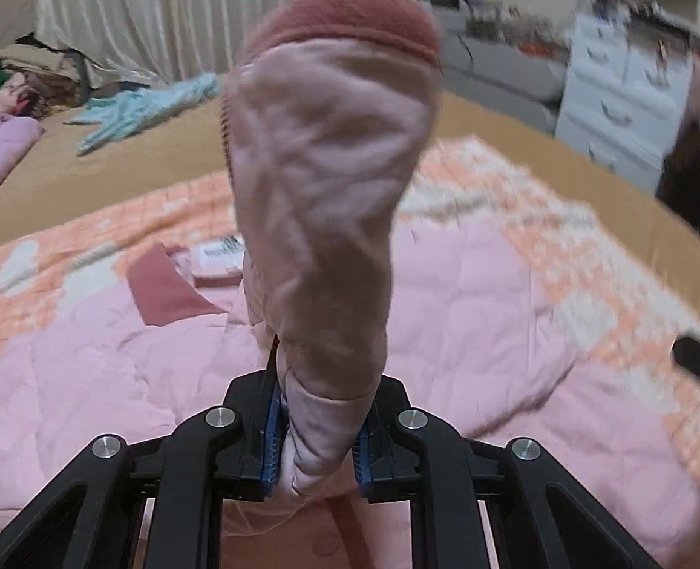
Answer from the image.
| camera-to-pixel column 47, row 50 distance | 1.324 m |
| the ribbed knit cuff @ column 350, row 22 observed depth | 0.052 m |
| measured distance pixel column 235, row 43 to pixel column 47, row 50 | 1.301 m |
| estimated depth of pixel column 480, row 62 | 1.514 m |
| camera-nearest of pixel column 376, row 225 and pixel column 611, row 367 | pixel column 376, row 225 |
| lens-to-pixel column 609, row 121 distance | 1.073 m |
